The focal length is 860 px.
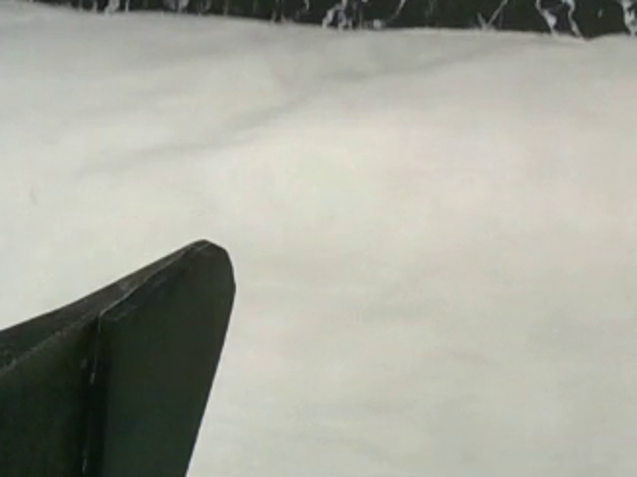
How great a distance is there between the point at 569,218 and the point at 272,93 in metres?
0.134

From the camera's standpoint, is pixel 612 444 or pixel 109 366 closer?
pixel 109 366

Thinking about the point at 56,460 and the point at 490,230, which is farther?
the point at 490,230

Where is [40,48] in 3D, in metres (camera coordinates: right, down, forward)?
(-0.124, -0.088, 0.419)

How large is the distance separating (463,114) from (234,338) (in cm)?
11.3

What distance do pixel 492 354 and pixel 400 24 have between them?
0.362 m

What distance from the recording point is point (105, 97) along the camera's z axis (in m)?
0.377

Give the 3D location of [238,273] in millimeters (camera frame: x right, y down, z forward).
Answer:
(-25, 11, 307)

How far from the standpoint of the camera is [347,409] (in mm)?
281

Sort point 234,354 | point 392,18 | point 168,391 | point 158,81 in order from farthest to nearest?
point 392,18 → point 158,81 → point 234,354 → point 168,391

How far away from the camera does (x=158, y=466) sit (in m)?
0.129

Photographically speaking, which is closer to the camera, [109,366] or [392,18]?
[109,366]

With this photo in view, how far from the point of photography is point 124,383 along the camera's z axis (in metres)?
0.117

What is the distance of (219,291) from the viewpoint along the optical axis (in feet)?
0.500

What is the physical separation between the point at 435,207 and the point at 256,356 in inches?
3.02

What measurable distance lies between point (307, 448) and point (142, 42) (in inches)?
8.47

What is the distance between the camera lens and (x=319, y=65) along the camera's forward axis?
0.365 meters

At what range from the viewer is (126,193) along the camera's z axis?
340 millimetres

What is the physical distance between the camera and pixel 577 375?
0.859ft

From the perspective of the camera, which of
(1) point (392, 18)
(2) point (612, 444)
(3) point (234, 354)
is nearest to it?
(2) point (612, 444)

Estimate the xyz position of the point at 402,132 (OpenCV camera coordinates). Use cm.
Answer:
(3.1, -3.9, 31.5)

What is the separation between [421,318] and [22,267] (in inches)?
5.93

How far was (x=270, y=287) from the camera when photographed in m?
0.301
